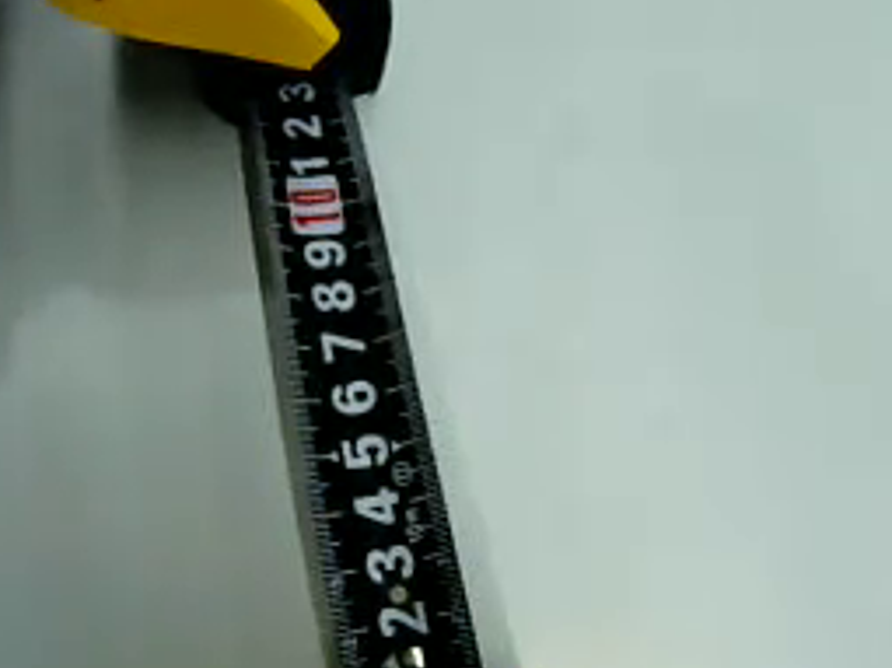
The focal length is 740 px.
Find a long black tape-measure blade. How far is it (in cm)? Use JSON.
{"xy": [372, 501], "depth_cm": 11.6}
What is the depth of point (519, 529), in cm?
13.7
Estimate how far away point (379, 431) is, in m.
0.12
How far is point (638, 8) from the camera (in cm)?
17.6
